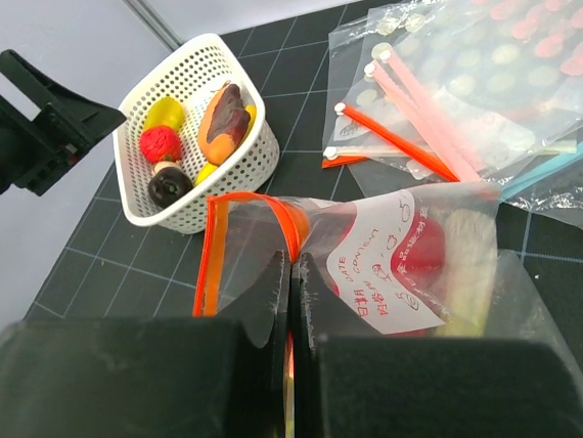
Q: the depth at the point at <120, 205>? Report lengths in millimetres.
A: 725 mm
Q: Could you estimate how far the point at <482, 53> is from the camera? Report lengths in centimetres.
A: 46.2 cm
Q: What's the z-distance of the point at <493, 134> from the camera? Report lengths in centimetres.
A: 40.5 cm
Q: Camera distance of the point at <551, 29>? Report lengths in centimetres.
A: 42.2 cm
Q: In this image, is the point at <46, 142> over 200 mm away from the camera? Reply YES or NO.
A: YES
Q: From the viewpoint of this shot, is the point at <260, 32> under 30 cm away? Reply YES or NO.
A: NO
